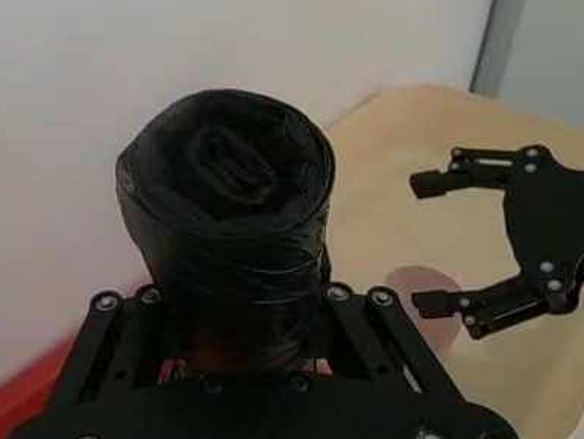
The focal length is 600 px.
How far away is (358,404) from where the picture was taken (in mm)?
118

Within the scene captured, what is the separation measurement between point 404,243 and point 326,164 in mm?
449

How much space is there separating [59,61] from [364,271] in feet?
1.13

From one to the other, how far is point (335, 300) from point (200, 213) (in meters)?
0.06

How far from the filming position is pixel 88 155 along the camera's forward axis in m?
0.29

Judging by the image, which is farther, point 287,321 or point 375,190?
point 375,190

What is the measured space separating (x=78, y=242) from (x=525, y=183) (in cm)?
23.0

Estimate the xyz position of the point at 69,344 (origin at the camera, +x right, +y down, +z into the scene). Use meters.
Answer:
(-0.127, 0.071, 0.330)

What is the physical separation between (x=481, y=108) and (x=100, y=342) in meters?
0.54

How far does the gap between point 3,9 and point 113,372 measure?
162 mm

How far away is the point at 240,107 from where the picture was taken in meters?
0.14

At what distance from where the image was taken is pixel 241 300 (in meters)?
0.13

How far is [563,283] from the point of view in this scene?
27.1 centimetres

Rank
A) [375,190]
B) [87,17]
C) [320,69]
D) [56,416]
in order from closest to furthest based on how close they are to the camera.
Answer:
[56,416] → [87,17] → [320,69] → [375,190]

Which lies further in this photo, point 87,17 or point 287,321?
point 87,17

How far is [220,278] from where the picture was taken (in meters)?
0.13

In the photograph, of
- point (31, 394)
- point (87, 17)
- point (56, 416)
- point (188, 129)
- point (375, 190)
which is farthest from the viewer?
point (375, 190)

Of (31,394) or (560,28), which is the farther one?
(560,28)

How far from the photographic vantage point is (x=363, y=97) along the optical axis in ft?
1.83

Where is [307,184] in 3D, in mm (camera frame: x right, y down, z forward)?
(3, -7, 127)

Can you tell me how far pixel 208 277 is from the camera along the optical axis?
0.13m

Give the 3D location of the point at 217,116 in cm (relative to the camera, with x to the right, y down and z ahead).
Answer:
(-1.7, -2.3, 13.4)

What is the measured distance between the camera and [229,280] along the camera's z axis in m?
0.13
